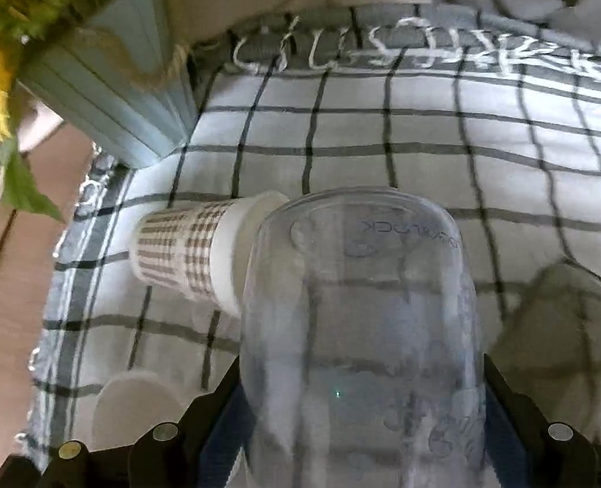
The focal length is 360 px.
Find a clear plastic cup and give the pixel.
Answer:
(356,378)

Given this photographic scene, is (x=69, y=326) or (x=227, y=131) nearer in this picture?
(x=69, y=326)

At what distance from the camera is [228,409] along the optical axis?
86 mm

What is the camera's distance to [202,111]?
0.335 metres

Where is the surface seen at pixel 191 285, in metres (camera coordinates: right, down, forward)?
(-0.058, 0.021, 0.183)

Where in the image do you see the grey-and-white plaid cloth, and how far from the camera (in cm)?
[473,146], 24.5 cm

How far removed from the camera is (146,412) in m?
0.143

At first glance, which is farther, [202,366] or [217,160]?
[217,160]

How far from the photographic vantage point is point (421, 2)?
0.953 feet

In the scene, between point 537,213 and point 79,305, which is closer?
point 537,213

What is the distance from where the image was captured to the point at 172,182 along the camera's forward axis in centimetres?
29.5

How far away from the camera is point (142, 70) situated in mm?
228

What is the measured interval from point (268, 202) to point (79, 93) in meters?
0.177

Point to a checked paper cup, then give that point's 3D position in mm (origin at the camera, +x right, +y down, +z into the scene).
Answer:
(194, 248), at (-54, 2, 178)

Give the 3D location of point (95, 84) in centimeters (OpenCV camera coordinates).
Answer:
(-15.3, -11.5, 21.1)

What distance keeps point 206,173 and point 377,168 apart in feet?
0.454

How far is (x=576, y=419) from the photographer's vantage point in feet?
0.463

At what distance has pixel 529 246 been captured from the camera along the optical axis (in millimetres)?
199

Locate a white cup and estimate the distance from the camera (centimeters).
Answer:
(135, 404), 14.6 centimeters

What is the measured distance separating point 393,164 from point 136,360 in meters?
0.229
